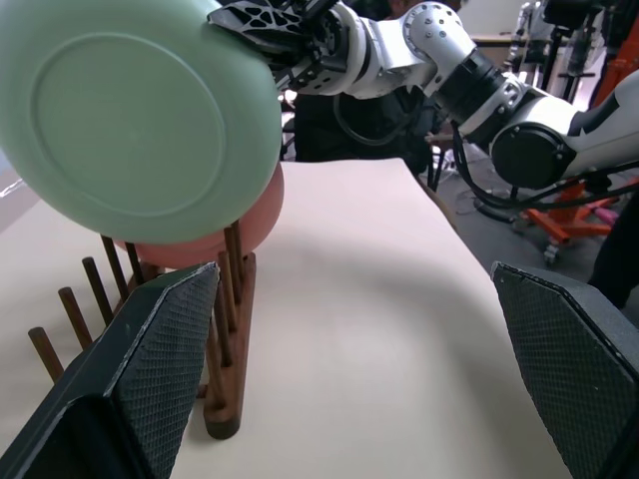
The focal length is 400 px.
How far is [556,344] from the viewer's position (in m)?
0.075

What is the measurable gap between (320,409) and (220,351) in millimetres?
86

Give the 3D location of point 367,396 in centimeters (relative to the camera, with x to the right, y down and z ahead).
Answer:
(3.7, 11.7, 29.8)

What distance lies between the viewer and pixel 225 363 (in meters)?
0.297

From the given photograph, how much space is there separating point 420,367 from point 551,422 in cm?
25.8

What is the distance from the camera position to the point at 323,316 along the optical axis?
0.375 meters

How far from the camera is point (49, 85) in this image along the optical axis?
20.8 cm

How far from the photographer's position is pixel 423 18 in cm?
33.4

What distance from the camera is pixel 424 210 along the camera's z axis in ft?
1.912

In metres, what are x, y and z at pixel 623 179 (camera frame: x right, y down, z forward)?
(0.250, -0.052, 0.319)

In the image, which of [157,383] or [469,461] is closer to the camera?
[157,383]

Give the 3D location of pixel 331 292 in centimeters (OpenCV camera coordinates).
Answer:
(1.3, 5.2, 40.8)

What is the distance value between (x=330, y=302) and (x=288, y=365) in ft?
0.295

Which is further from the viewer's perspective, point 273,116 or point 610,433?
point 273,116

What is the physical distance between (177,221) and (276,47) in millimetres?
132

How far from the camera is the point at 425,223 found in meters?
0.547

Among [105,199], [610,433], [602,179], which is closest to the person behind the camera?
[610,433]

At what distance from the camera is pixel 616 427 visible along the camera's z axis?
0.200ft

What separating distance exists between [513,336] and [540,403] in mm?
16

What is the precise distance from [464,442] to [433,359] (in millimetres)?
75

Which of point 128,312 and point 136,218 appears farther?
point 136,218

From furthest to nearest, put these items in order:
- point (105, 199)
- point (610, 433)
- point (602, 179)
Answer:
point (602, 179), point (105, 199), point (610, 433)

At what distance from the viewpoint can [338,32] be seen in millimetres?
294
